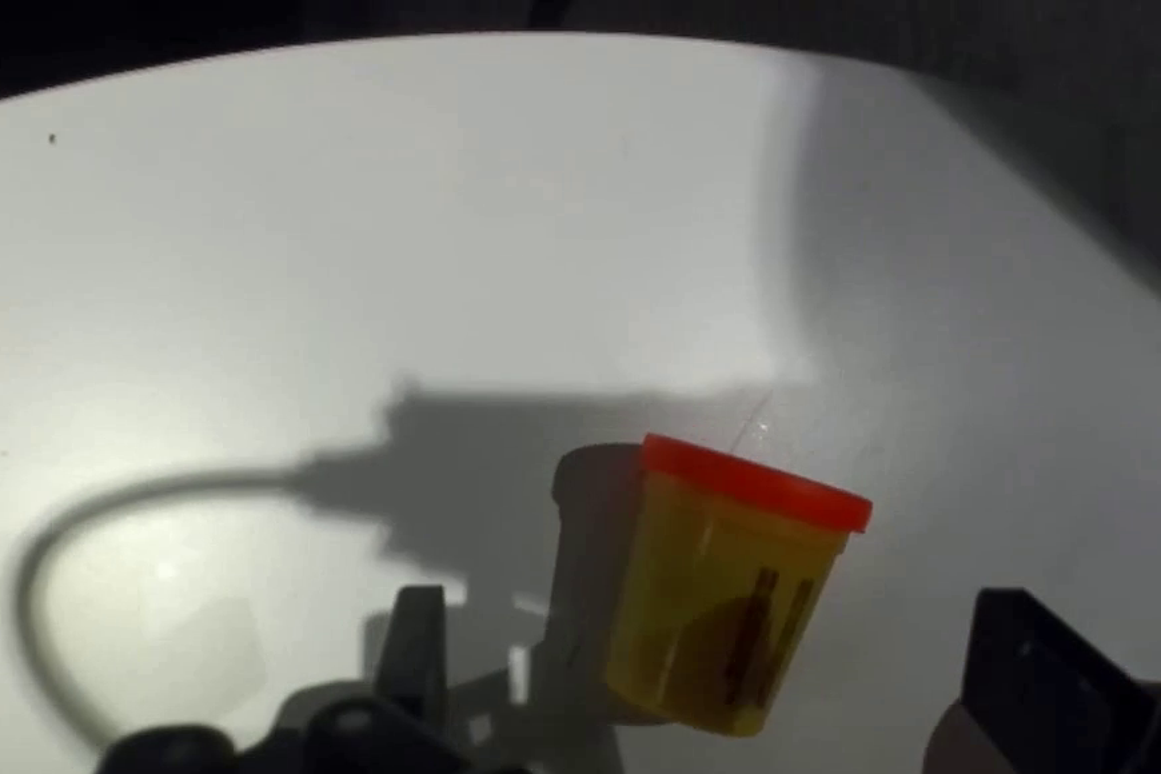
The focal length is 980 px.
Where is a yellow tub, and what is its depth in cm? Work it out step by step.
Pixel: (743, 529)
Edges: (681, 722), (760, 466)
Span in pixels = sqrt((760 - 681)^2 + (722 - 466)^2) = 268 px
Physical span ≈ 5.6 cm
Depth = focal length * physical span / span in pixels = 980 * 5.6 / 268 = 20.5 cm
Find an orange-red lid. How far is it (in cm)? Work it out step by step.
Pixel: (726, 475)
Edges: (642, 450), (868, 519)
Span in pixels = sqrt((868 - 642)^2 + (519 - 450)^2) = 236 px
Physical span ≈ 5.0 cm
Depth = focal length * physical span / span in pixels = 980 * 5.0 / 236 = 20.8 cm
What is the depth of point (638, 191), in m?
0.241
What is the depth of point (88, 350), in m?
0.220
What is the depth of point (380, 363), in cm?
23.0
